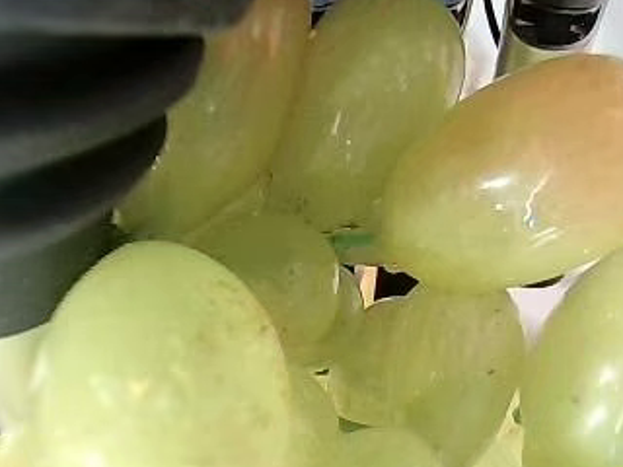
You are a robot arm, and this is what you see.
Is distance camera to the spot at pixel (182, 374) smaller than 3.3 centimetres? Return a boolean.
False
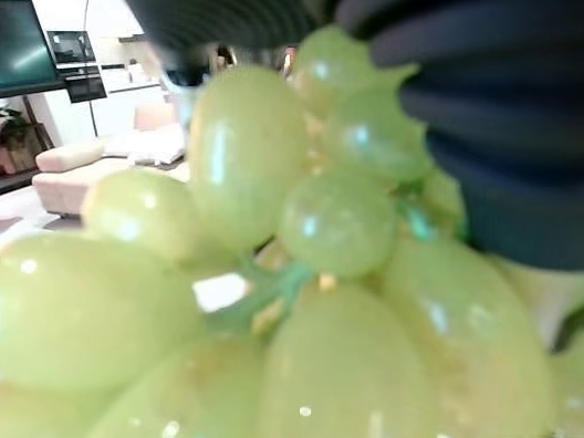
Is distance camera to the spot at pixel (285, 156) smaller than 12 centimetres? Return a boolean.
True
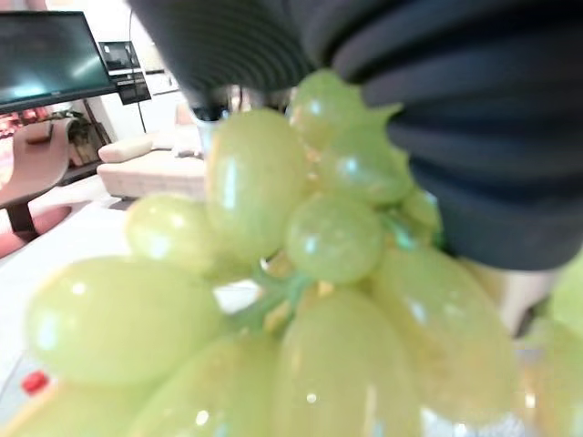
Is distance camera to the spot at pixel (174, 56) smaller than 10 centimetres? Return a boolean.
True
